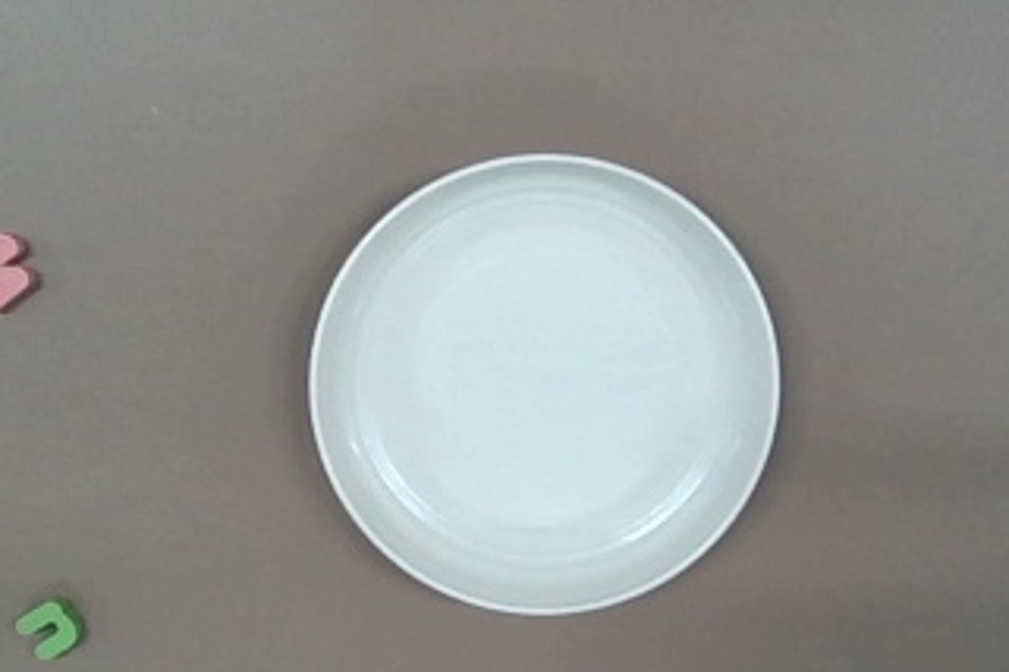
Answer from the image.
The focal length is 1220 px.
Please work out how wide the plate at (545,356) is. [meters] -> 0.198 meters
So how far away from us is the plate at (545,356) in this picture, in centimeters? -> 53.2 centimeters
